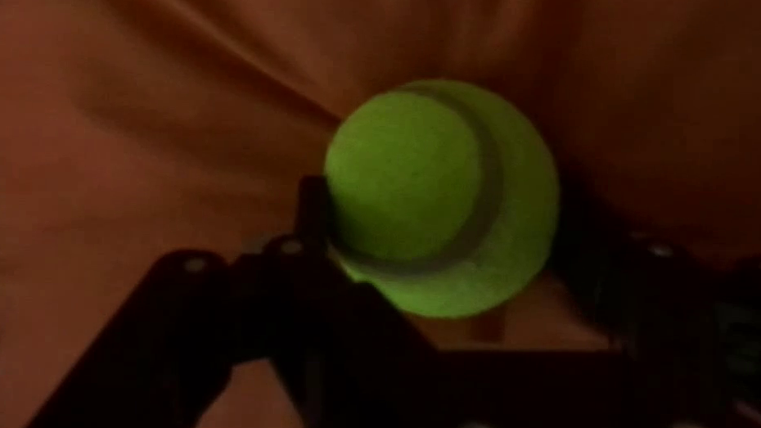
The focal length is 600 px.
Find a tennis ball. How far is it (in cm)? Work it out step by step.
Pixel: (438, 167)
Edge pixels: (430, 81), (457, 316)
Span in the image = √((457 - 430)² + (316 - 81)²) = 237 px
True span ≈ 5.9 cm
Distance from the camera = focal length · true span / span in the image = 600 · 5.9 / 237 = 14.9 cm
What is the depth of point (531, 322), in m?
0.16
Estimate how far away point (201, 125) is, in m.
0.18
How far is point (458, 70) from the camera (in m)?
0.16
